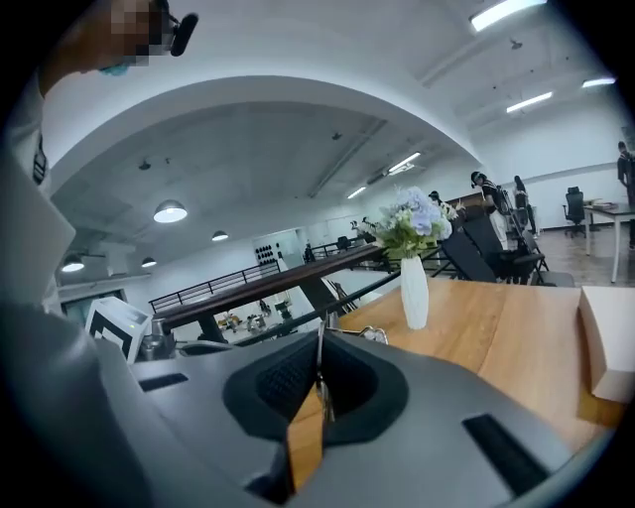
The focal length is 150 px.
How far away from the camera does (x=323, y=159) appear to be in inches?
151.64

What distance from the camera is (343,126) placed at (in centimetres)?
261.2

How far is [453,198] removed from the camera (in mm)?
3693

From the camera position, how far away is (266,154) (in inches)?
120.61

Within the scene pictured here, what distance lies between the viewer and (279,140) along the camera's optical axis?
106.91 inches

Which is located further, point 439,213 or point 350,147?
point 350,147

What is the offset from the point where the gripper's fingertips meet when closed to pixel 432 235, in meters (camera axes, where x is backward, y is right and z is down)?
(-0.167, 0.244, -0.102)

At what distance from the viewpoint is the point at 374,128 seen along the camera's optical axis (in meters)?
2.602

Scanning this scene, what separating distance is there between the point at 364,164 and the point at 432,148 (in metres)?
2.285

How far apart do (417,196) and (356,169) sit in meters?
5.394

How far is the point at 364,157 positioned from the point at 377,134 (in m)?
1.044

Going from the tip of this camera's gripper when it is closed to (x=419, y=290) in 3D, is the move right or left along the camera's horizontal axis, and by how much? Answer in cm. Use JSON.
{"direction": "right", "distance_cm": 26.5}

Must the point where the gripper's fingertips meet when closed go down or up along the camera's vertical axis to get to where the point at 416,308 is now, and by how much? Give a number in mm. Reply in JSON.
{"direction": "down", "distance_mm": 80}

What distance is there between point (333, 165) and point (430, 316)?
4952 mm

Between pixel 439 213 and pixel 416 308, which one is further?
pixel 416 308

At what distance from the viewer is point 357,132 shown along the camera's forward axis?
9.399 ft

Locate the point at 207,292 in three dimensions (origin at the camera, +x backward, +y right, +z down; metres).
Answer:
(-5.063, -4.417, 1.320)

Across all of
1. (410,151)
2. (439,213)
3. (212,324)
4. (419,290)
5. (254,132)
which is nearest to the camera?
(439,213)

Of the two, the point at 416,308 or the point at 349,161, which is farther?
the point at 349,161

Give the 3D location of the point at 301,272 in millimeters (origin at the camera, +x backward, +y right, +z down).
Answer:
(-636, -80, 59)

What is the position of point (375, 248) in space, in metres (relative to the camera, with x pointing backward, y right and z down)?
(-0.784, 0.300, -0.055)

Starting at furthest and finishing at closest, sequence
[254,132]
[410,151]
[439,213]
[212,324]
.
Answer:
[410,151] > [254,132] > [212,324] > [439,213]

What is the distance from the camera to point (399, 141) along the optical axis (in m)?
3.228

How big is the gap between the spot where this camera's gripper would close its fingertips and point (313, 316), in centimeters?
60.6

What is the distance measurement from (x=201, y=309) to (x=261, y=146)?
3.601 m

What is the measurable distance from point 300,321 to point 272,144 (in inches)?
144.11

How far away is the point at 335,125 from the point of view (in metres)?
2.553
